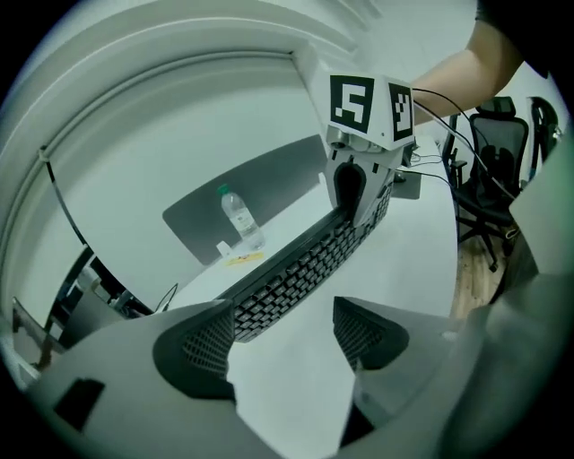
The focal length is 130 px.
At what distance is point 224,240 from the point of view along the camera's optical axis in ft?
1.52

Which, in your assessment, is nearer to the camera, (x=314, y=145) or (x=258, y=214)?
(x=258, y=214)

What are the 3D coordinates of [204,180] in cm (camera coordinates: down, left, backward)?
(-25.1, 41.8, -60.5)

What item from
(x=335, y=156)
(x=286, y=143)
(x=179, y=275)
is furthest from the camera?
(x=286, y=143)

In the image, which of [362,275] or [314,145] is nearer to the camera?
[362,275]

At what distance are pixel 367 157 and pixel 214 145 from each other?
2.447 feet

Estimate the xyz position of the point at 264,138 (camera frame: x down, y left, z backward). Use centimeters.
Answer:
(-56.3, 14.2, -73.4)

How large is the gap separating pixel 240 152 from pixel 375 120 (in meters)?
0.76

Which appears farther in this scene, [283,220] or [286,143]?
[286,143]

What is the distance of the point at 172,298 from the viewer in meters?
0.39

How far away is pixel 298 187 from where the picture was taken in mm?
625

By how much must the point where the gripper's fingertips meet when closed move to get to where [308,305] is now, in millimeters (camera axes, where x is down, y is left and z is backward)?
(82, -29, -115)

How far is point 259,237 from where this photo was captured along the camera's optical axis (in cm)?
42.5

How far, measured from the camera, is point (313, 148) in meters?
0.63

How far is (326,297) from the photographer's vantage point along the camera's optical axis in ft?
0.73

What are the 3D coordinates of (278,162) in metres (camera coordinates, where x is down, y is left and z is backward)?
(-0.281, 0.037, -0.530)

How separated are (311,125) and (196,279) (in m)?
1.25

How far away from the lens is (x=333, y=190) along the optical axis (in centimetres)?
19.5

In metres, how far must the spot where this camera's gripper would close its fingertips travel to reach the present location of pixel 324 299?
0.14

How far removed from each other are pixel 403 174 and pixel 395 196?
0.17 m

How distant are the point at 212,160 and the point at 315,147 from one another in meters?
0.54

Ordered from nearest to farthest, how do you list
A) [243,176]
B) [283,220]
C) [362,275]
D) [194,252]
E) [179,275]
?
[362,275], [194,252], [243,176], [283,220], [179,275]

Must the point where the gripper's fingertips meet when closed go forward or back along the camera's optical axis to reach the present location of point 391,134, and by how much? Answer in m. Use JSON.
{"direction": "back", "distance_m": 0.028}

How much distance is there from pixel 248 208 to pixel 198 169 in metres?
0.38

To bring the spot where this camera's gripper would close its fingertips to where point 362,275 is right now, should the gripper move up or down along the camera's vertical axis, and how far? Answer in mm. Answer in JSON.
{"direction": "down", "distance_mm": 31}

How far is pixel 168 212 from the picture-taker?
332mm

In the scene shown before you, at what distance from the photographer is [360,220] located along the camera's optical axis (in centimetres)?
17.3
